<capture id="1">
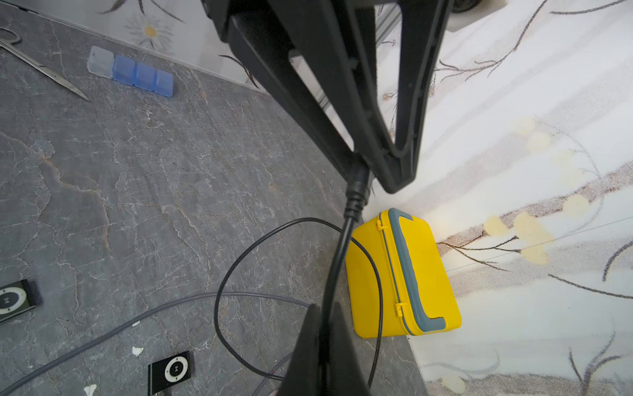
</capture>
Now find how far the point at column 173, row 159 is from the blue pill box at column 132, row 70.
17.0 cm
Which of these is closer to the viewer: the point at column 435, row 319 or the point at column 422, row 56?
The point at column 422, row 56
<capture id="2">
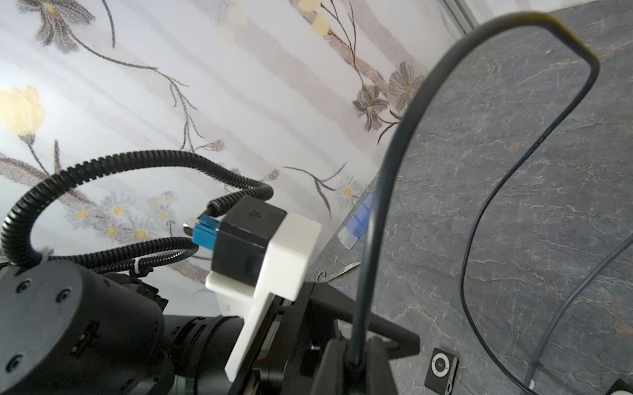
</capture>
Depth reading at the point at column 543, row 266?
29.2 cm
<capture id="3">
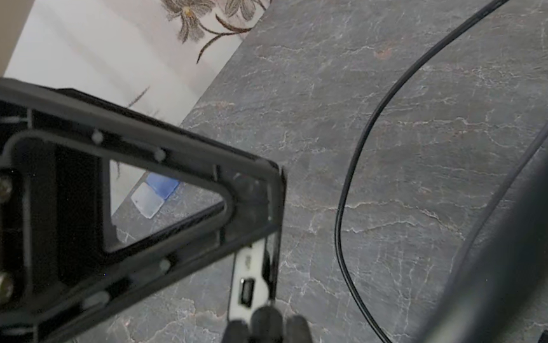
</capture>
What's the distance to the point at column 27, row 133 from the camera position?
10.1 cm
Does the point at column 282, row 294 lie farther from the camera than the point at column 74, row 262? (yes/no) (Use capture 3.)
Yes
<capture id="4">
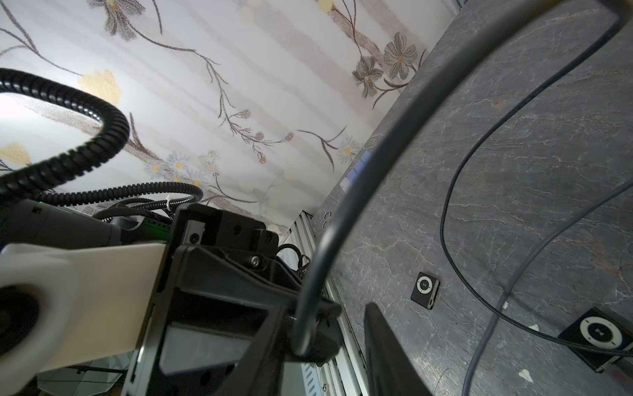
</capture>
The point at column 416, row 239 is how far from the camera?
37.4 cm
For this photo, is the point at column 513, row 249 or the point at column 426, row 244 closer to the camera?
The point at column 513, row 249
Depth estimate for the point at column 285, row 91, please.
59.6 cm
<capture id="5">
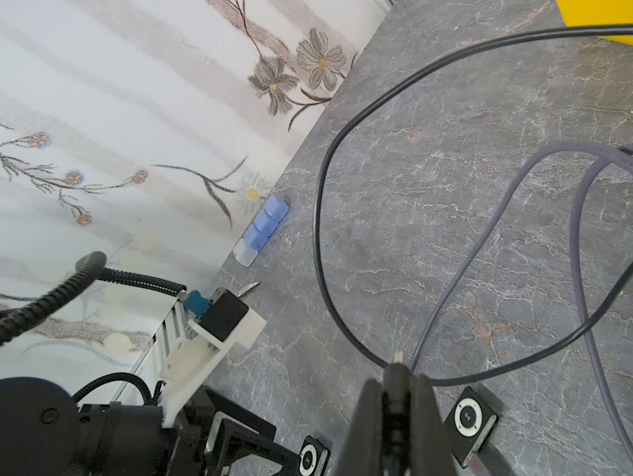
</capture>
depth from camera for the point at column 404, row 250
37.7 cm
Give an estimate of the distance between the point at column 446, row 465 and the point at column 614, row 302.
23.0 cm
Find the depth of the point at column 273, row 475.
30.5 cm
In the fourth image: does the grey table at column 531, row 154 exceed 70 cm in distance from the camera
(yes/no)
No
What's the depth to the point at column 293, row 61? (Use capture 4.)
57.3 cm
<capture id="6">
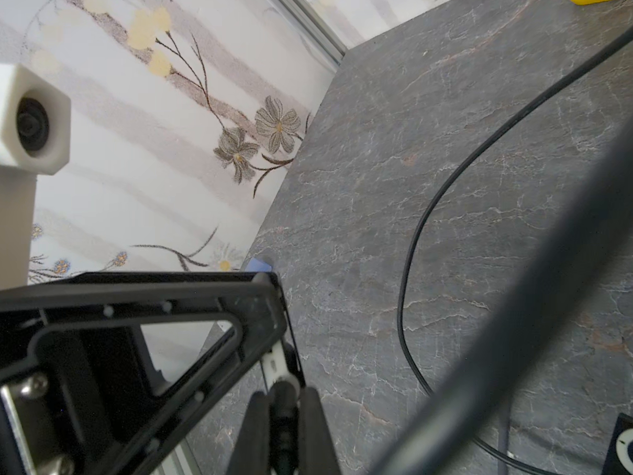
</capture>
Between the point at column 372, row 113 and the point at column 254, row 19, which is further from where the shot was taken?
The point at column 254, row 19
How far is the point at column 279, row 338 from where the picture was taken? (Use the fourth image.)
8.5 cm
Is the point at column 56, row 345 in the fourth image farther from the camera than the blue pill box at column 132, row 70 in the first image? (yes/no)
No
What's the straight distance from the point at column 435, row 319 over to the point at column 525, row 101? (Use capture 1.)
42.0 cm
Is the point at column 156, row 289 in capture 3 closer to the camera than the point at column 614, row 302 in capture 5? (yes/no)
Yes
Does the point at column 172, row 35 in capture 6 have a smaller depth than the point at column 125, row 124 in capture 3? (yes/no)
No
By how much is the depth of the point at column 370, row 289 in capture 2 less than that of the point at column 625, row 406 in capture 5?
11.4 cm
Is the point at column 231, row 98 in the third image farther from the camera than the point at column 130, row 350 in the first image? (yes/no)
Yes
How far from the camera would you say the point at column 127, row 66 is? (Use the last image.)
53.7 cm
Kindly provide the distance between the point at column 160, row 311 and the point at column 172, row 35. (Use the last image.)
62.3 cm
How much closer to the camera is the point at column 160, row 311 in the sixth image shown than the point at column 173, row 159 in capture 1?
29.5 cm
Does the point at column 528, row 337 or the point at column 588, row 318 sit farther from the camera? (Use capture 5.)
The point at column 528, row 337
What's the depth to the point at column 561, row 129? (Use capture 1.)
39.3 cm
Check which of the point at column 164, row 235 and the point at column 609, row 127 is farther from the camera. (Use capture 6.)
The point at column 164, row 235
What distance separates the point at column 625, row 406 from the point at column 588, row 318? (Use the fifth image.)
5.0 cm
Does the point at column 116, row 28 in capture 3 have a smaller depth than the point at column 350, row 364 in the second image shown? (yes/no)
No
